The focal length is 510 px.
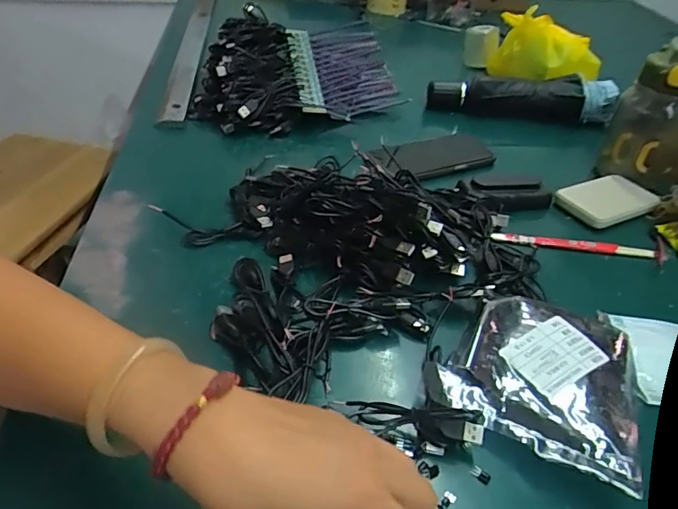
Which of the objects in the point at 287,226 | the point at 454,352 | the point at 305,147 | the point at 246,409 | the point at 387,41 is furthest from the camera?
the point at 387,41

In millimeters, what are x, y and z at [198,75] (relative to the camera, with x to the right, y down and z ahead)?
(-204, -261, 748)

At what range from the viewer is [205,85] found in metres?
0.746

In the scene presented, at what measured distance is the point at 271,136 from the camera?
68.5cm

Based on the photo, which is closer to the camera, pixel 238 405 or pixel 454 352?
pixel 238 405

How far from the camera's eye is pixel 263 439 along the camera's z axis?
0.234 metres

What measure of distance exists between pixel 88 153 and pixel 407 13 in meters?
0.743

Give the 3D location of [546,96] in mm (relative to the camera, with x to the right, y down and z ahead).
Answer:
(301, -229, 746)

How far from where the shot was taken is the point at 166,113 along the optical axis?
706 mm

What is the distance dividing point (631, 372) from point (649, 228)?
243 millimetres

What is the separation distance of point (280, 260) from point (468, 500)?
25.1 centimetres

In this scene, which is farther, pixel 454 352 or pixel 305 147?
pixel 305 147

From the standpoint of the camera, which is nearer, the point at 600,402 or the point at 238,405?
the point at 238,405

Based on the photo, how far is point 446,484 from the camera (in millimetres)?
327

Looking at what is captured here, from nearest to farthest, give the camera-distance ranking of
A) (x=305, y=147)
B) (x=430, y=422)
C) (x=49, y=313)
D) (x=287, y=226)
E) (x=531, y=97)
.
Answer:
(x=49, y=313) < (x=430, y=422) < (x=287, y=226) < (x=305, y=147) < (x=531, y=97)

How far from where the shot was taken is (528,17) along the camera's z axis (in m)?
0.791

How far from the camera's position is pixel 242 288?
1.441 feet

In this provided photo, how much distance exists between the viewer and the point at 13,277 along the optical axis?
0.985 feet

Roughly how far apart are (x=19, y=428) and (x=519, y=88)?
0.714 metres

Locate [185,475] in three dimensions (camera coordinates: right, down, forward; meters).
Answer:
(-0.067, 0.097, 0.225)

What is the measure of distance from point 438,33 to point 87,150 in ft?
2.506

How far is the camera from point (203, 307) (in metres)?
0.437

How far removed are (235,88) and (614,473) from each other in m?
0.596
